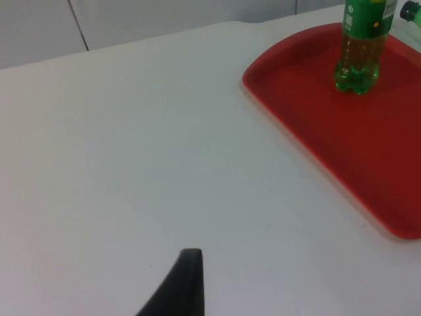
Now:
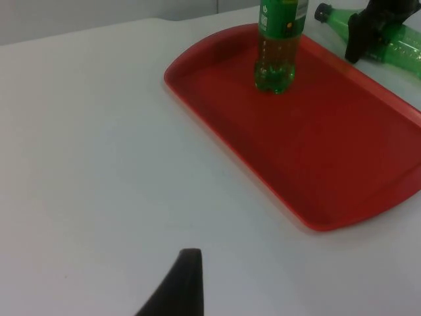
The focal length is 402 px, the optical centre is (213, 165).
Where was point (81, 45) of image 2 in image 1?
[165, 49]
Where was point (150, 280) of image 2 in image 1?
[229, 275]
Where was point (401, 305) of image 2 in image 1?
out of view
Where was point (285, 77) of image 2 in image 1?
[369, 77]
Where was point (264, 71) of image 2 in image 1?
[346, 71]
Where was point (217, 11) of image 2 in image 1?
[296, 12]
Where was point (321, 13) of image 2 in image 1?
[407, 11]
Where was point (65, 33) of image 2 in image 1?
[150, 37]
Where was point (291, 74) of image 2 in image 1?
[375, 75]
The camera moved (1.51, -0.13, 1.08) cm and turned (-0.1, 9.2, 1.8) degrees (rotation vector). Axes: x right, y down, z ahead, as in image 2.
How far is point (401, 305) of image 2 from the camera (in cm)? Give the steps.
Match in image 1: out of view, so can't triangulate
Depth ≈ 39.9 cm
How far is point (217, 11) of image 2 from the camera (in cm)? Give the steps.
Match in image 1: (296, 12)
Lens distortion: small
With the camera's turn undone = (296, 12) rotated by (0.1, -9.2, -1.8) degrees = (226, 13)
Disparity in x = 226 − 217 = 9 px, too small to triangulate
Depth ≈ 78.5 cm
